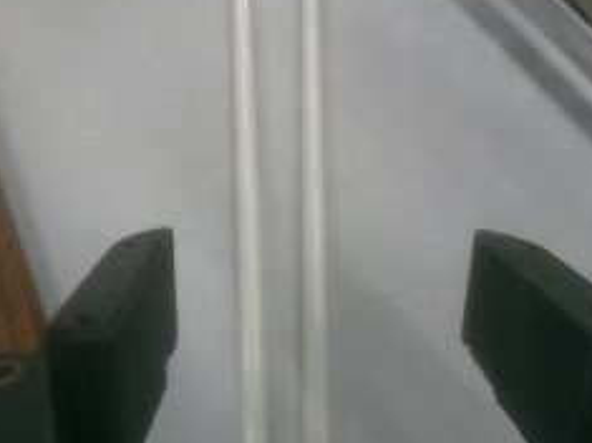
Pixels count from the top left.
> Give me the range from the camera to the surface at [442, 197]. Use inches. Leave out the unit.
5.8
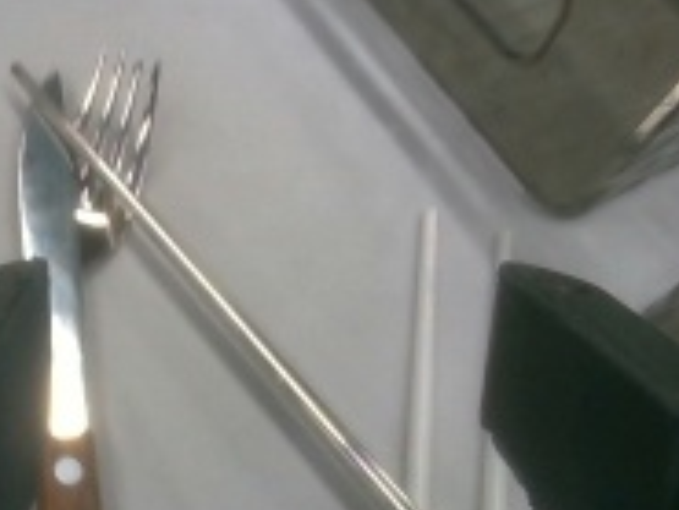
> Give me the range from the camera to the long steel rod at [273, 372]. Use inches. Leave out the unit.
7.8
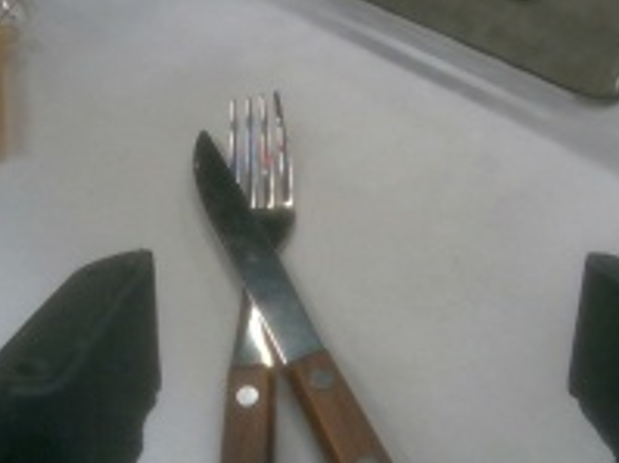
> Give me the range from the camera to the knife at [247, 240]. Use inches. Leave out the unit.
8.6
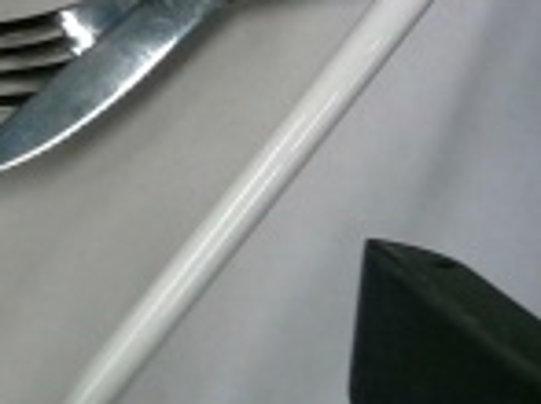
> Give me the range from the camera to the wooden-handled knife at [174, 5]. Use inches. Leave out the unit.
7.1
